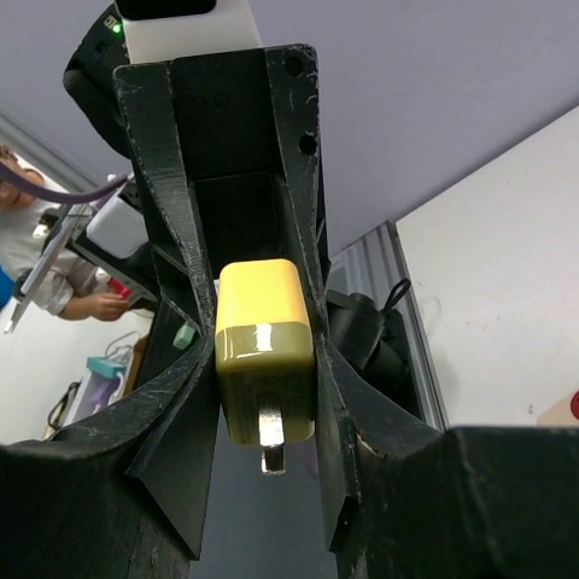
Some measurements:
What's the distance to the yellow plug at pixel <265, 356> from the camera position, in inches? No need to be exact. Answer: Approximately 5 in.
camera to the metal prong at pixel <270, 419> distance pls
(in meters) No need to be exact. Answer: Approximately 0.13 m.
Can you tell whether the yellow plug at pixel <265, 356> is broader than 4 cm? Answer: Nope.
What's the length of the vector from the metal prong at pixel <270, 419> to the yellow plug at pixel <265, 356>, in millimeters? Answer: Approximately 20 mm.
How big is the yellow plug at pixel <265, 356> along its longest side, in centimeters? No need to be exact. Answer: Approximately 6 cm.
